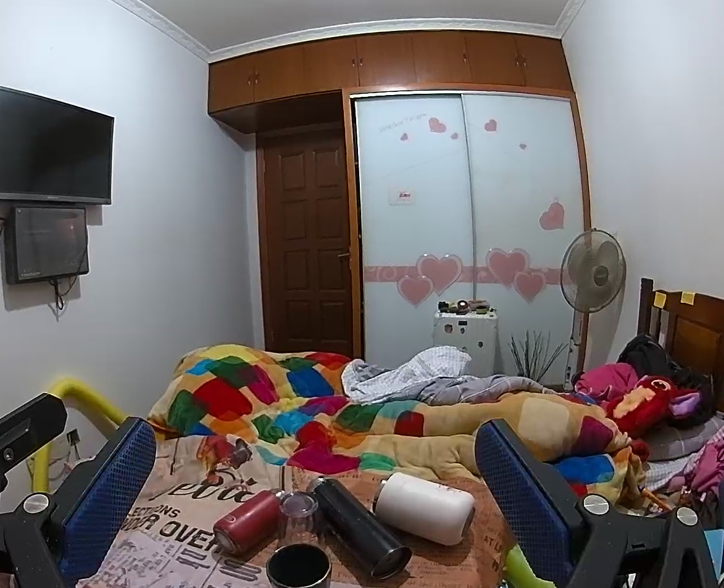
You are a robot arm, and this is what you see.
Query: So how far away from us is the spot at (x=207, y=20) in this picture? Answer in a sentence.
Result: The camera is 1.85 metres from the spot at (x=207, y=20).
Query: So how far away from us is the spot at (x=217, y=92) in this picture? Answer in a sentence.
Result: The camera is 2.40 metres from the spot at (x=217, y=92).
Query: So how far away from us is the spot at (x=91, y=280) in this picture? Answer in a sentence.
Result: The camera is 1.41 metres from the spot at (x=91, y=280).
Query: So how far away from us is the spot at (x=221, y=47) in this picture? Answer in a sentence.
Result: The camera is 2.27 metres from the spot at (x=221, y=47).
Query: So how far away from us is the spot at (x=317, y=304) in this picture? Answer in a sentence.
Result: The camera is 3.15 metres from the spot at (x=317, y=304).
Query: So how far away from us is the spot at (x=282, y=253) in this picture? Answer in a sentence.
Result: The camera is 3.15 metres from the spot at (x=282, y=253).
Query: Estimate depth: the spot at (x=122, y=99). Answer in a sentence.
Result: The camera is 1.52 metres from the spot at (x=122, y=99).
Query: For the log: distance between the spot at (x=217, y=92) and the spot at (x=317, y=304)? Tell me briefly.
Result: Straight line: 1.89 metres.
